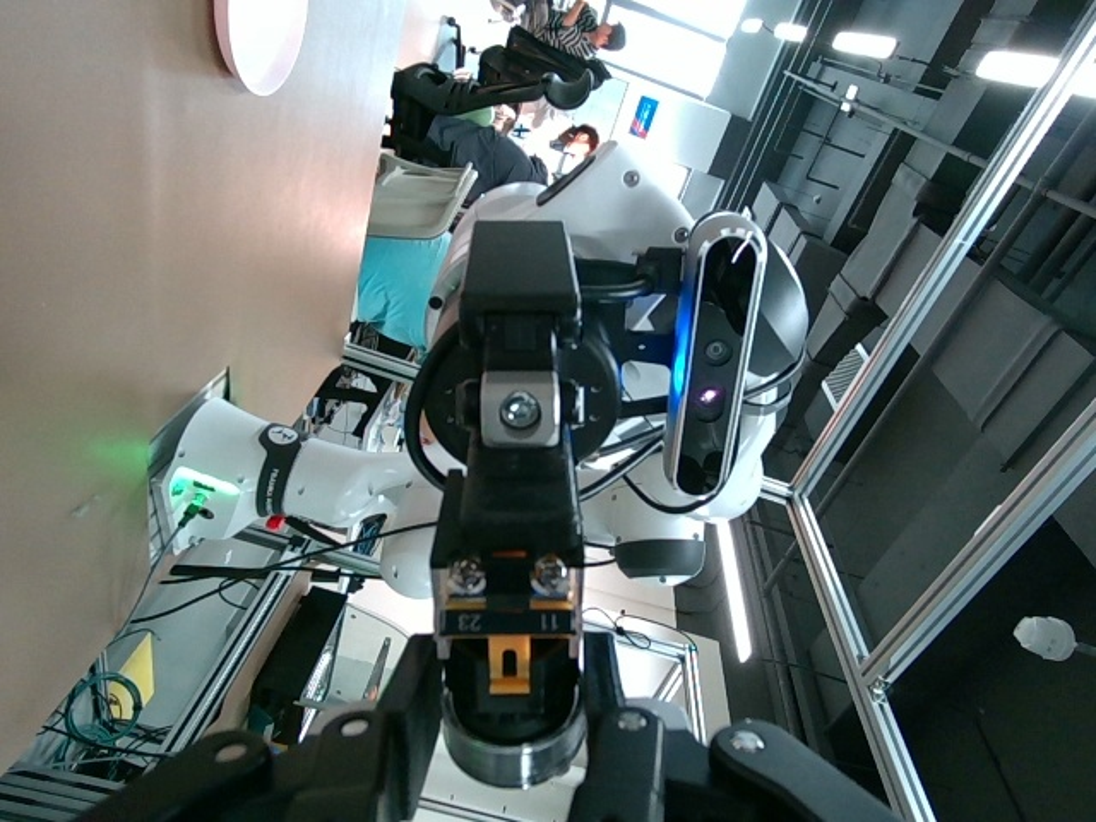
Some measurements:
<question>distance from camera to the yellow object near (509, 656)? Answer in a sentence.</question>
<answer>The yellow object near (509, 656) has a depth from the camera of 13.1 cm.</answer>
